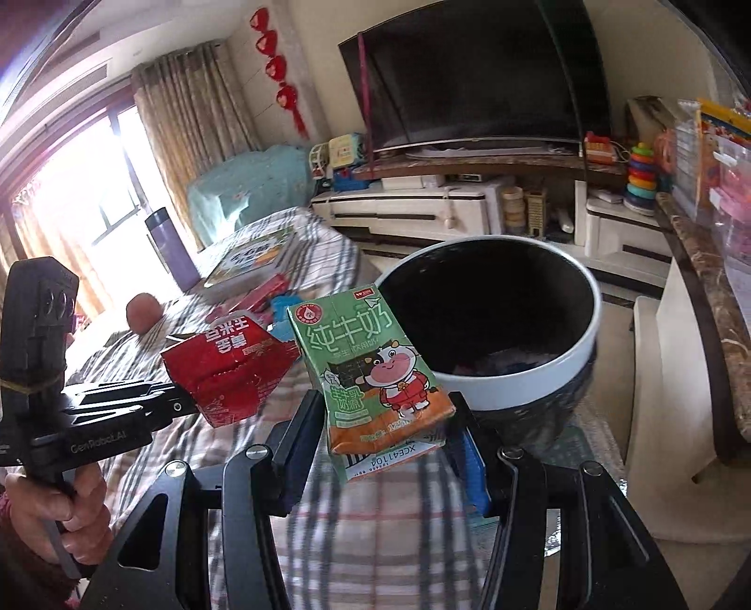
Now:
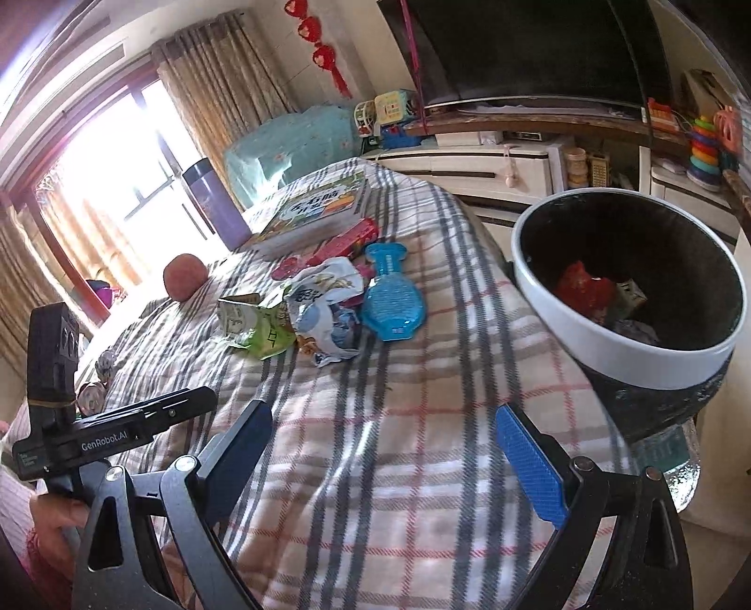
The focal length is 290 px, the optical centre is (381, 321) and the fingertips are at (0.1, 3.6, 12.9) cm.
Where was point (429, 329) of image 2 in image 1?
[296, 371]
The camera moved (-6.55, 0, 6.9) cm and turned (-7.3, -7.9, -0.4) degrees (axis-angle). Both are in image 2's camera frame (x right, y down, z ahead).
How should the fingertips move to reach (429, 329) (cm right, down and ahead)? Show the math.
Match in image 1: (296, 371)
Lens distortion: small
With the camera's turn undone = (296, 371) rotated by (7.3, 7.9, 0.4) degrees = (339, 332)
Parallax in x = 339 - 429 = -90 px
Pixels from centre = 339 - 381 = -42 px
Depth = (focal length · move right - pixels from centre · move ahead) / parallax = (290 · (-6.55) - (-42) · 6.9) / (-90) = (-1899.5 - (-289.8)) / (-90) = -1609.7 / (-90) = 17.9 cm
Right of the camera = (x - centre x) · depth / focal length = (429 - 381) · 17.9 / 290 = 3.0 cm
Down from the camera = (y - centre y) · depth / focal length = (329 - 321) · 17.9 / 290 = 0.5 cm
Offset = (right, down, depth) - fingertips = (3.0, 0.5, 17.9) - (0.1, 3.6, 12.9) = (2.9, -3.1, 5.0) cm
Between the fingers? no
